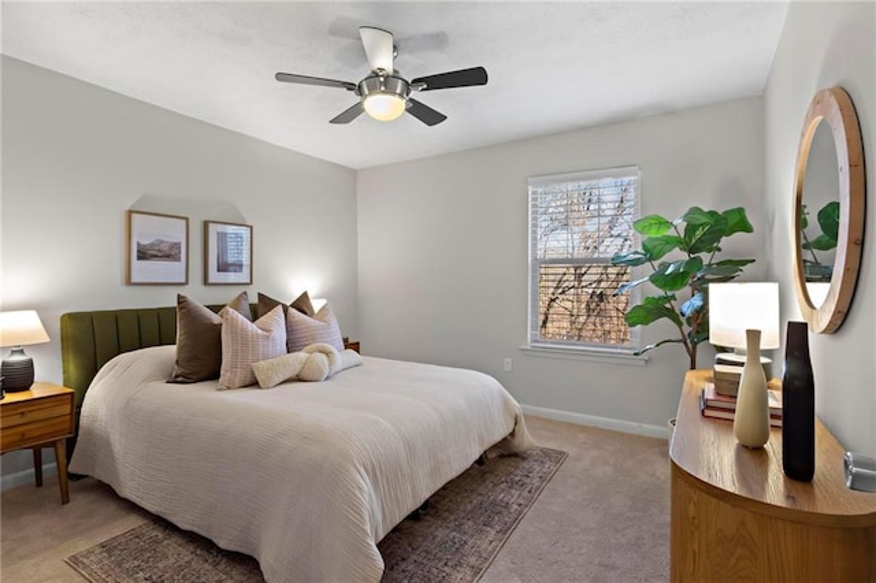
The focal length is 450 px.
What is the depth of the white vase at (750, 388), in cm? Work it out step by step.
Opposite edges: (752, 328), (751, 448)
Real span ≈ 34.0 cm
Apparent span = √((752 − 751)² + (448 − 328)²) = 120 px
Distance from the camera = focal length × real span / apparent span = 450 × 34.0 / 120 = 127.5 cm
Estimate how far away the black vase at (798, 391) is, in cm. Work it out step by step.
Opposite edges: (798, 321), (797, 481)
Real span ≈ 38.5 cm
Apparent span = √((798 − 797)² + (481 − 321)²) = 160 px
Distance from the camera = focal length × real span / apparent span = 450 × 38.5 / 160 = 108.3 cm
